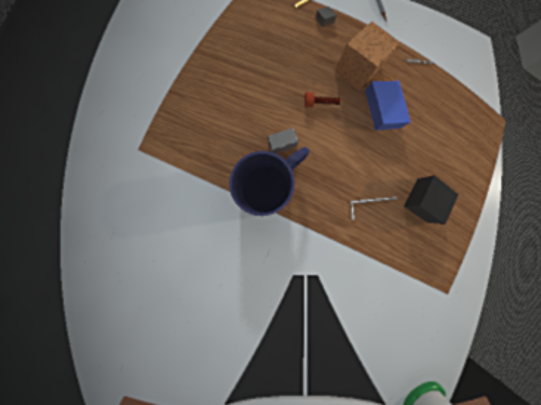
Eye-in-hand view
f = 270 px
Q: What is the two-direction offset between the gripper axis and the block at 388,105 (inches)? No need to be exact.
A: 5 inches right, 5 inches up
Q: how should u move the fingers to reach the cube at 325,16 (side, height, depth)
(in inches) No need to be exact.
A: 1 inch right, 11 inches up, 12 inches forward
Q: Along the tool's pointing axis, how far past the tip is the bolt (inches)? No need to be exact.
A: 11 inches
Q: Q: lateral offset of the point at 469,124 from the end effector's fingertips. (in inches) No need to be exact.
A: 12 inches right
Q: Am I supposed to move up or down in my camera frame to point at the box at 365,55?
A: up
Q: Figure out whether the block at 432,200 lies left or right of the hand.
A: right
